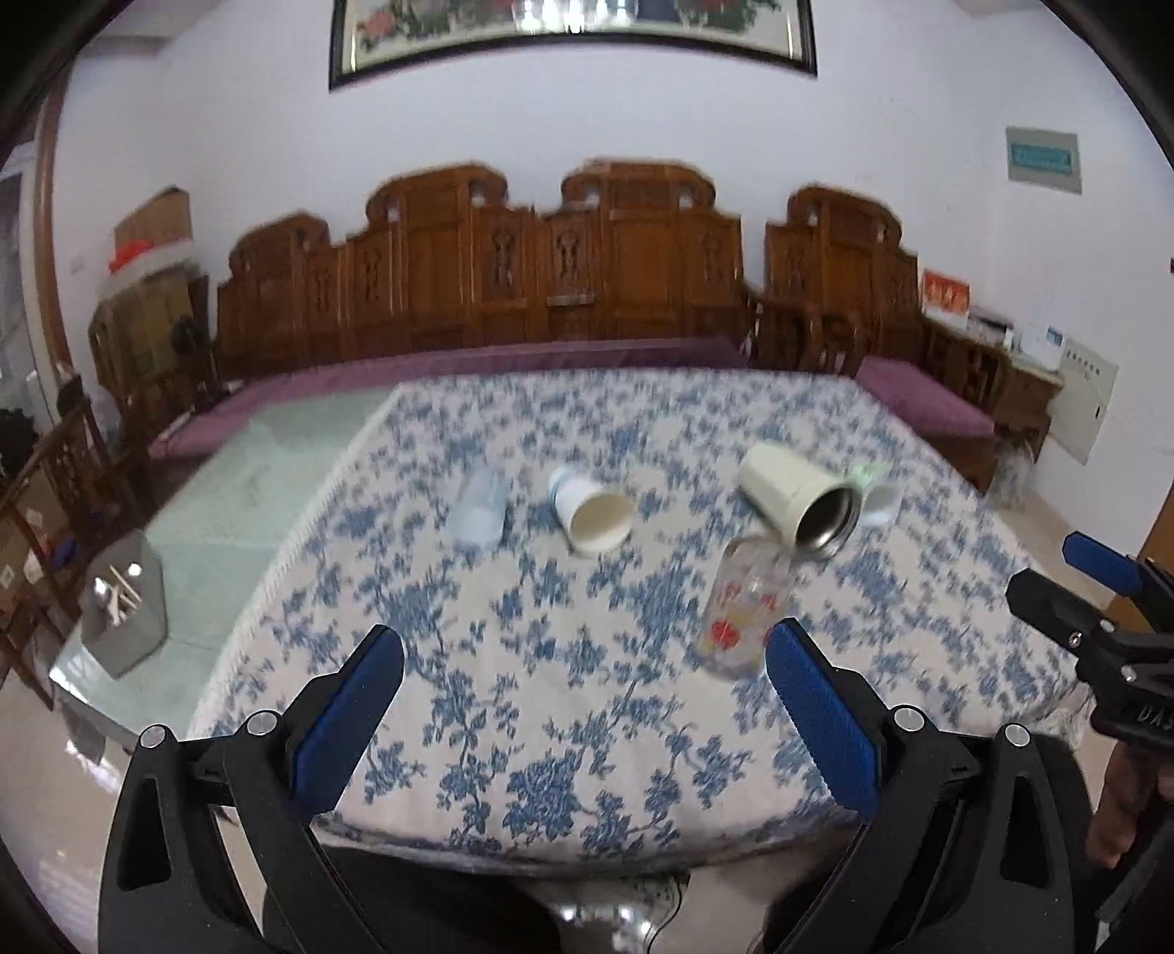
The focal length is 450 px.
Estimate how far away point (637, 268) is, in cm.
137.1
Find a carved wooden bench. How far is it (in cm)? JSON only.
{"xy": [566, 272], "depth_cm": 137.9}
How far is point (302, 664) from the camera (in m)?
0.328
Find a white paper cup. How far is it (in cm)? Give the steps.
Pixel: (593, 508)
Opposite edges: (570, 547), (600, 482)
Size in the image = √((600 − 570)² + (547 − 482)²) = 72 px
Physical size ≈ 6.9 cm
Depth = focal length × physical size / size in the image = 450 × 6.9 / 72 = 43.1 cm
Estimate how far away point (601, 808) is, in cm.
24.6
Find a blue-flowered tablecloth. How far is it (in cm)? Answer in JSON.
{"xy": [558, 705], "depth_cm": 31.3}
